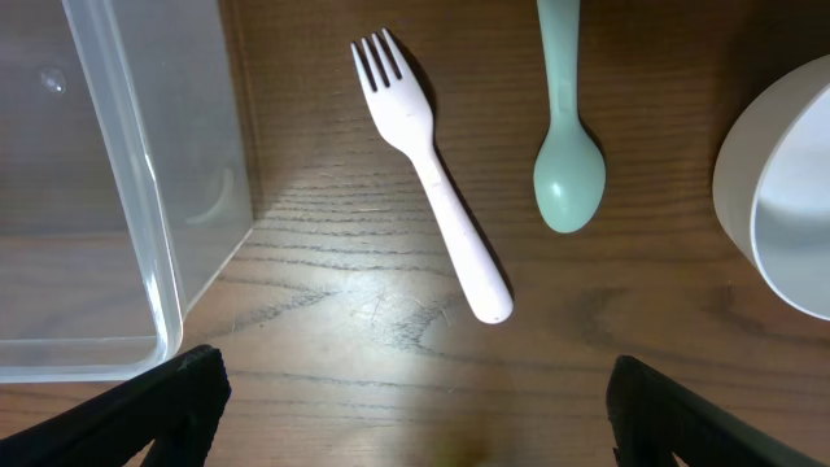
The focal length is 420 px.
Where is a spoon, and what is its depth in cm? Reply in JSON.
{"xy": [568, 173], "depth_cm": 19.7}
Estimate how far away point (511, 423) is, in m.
0.265
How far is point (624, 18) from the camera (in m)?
0.181
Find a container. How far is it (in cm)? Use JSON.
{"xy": [105, 305], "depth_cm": 23.9}
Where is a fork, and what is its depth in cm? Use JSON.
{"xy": [398, 105], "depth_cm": 18.6}
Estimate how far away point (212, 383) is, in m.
0.091
